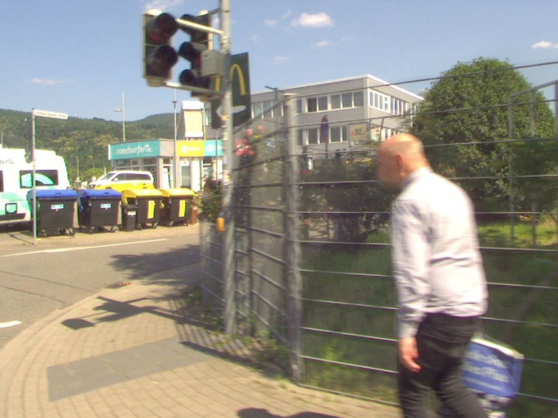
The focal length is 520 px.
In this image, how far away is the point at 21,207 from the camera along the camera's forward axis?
17096 millimetres

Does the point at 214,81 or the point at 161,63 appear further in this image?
the point at 214,81

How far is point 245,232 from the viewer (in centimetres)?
505

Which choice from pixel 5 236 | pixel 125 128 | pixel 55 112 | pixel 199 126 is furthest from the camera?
pixel 199 126

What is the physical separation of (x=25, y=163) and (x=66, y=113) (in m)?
3.08

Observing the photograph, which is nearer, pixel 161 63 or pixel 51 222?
pixel 161 63

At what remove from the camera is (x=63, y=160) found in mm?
18175

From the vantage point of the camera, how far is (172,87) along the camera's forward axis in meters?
4.66

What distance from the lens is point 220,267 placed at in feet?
19.9

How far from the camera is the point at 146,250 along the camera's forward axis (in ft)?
42.3

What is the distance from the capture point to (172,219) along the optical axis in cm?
2031

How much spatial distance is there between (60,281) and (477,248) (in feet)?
27.0

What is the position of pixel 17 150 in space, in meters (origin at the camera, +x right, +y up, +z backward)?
(-8.65, 1.88, -17.07)

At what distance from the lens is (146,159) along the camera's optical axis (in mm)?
48003

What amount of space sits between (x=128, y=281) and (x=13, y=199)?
9.79 metres

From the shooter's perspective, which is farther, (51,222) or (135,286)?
(51,222)

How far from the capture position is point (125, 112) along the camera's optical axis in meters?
48.5

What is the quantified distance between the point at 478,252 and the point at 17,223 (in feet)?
58.7

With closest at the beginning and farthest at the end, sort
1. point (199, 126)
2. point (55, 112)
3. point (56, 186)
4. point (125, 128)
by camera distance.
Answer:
1. point (55, 112)
2. point (56, 186)
3. point (125, 128)
4. point (199, 126)

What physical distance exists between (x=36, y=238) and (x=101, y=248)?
2765 mm

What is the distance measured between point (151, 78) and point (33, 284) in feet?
17.9

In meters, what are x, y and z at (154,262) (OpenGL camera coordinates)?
(-2.66, -1.08, -11.10)

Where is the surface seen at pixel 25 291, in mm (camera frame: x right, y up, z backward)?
(-3876, -1201, -7953)
